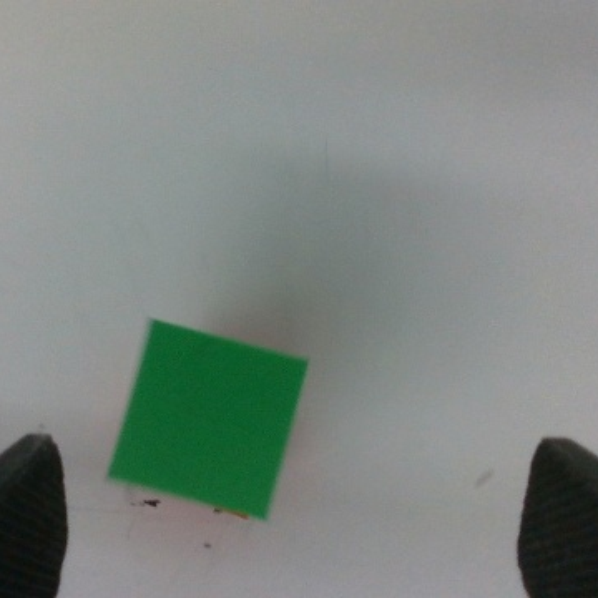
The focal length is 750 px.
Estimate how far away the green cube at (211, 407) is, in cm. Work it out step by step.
True size ≈ 4.4 cm
Edge pixels: (186, 499), (230, 339)
Size in the image = √((230 − 186)² + (499 − 339)²) = 166 px
Depth = focal length × true size / size in the image = 750 × 4.4 / 166 = 19.9 cm
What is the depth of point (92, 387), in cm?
30.7
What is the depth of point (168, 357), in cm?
20.1
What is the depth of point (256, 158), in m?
0.33
